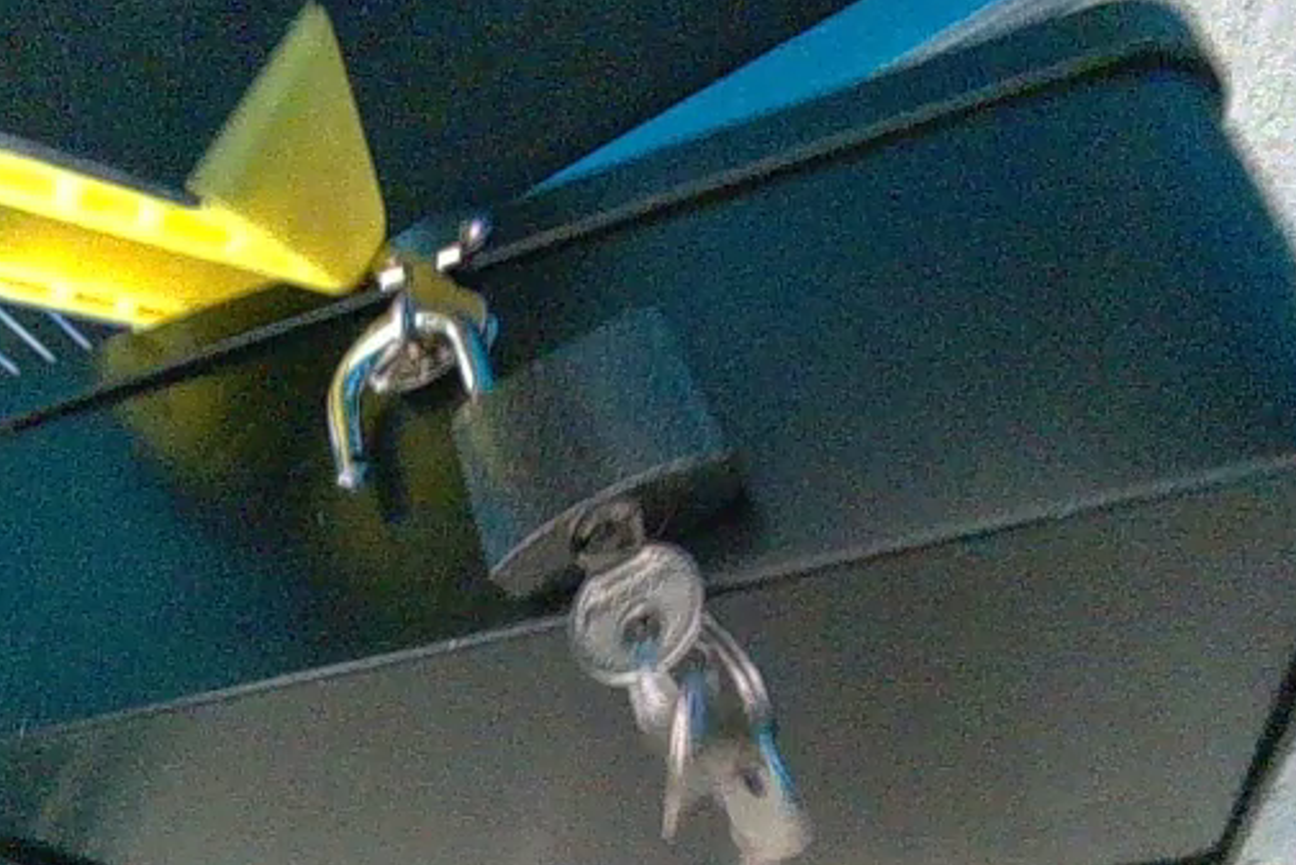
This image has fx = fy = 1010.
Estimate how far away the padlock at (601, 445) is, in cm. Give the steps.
Real span ≈ 3.2 cm
Endpoints: (472, 514), (701, 394)
Span in pixels = sqrt((701 - 472)^2 + (514 - 394)^2) = 259 px
Distance = focal length * real span / span in pixels = 1010 * 3.2 / 259 = 12.5 cm
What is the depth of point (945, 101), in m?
0.142
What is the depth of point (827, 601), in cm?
12.4
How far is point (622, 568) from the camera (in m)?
0.118
